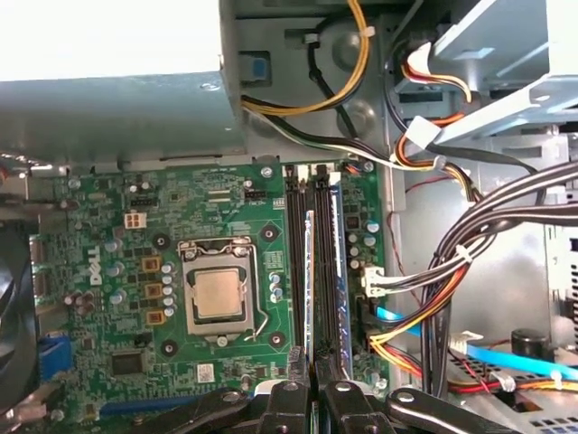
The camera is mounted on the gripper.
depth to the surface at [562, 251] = 28.3 cm.
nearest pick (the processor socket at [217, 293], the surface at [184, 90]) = The surface at [184, 90].
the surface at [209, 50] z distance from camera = 11.0 cm.
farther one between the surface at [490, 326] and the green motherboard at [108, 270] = The surface at [490, 326].
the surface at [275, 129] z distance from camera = 26.5 cm.
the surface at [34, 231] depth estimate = 21.0 cm.
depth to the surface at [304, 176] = 24.0 cm.
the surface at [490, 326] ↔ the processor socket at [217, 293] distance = 22.0 cm.
